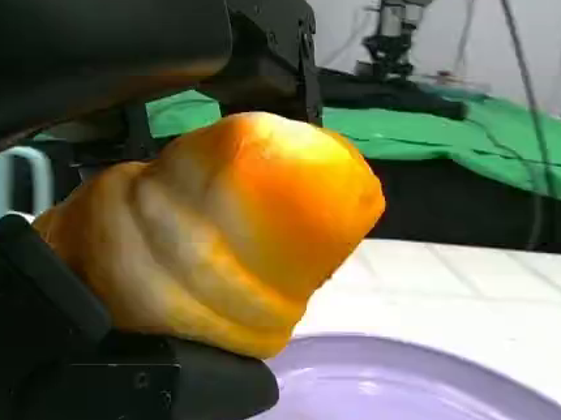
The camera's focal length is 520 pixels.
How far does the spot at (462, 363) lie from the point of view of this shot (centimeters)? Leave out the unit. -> 28.9
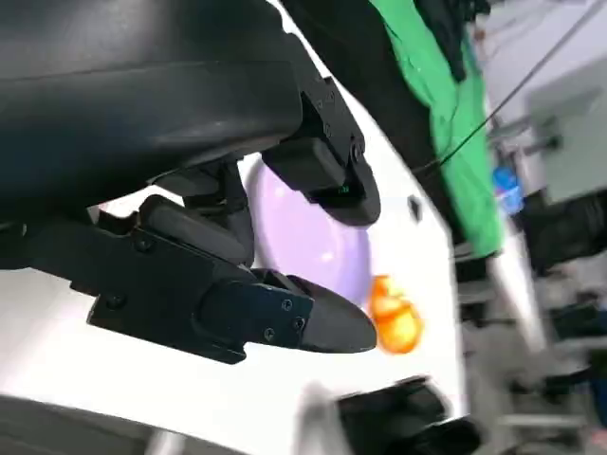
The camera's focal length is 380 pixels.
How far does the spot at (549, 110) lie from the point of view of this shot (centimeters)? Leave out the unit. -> 119.9
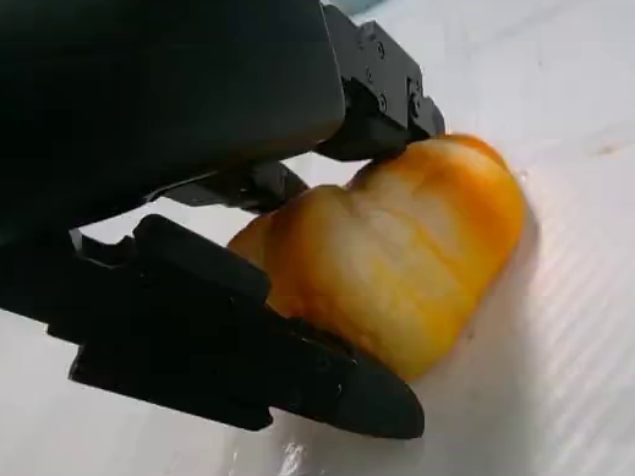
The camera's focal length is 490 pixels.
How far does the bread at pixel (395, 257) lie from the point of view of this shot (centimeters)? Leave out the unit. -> 12.1
